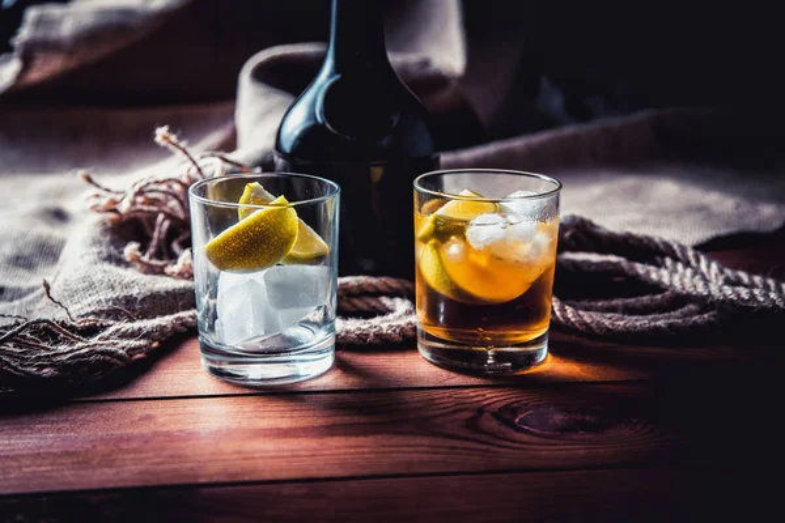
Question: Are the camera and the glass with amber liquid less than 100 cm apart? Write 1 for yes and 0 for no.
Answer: 1

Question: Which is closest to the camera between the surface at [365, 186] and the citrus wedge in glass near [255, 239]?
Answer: The citrus wedge in glass near [255, 239].

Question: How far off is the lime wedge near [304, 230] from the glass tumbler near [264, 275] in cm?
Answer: 2.8 cm.

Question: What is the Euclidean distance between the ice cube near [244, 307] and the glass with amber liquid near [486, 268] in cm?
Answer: 11.4 cm.

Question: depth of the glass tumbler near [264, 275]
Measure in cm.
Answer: 65.7 cm.

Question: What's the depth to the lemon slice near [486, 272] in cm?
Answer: 66.2 cm.

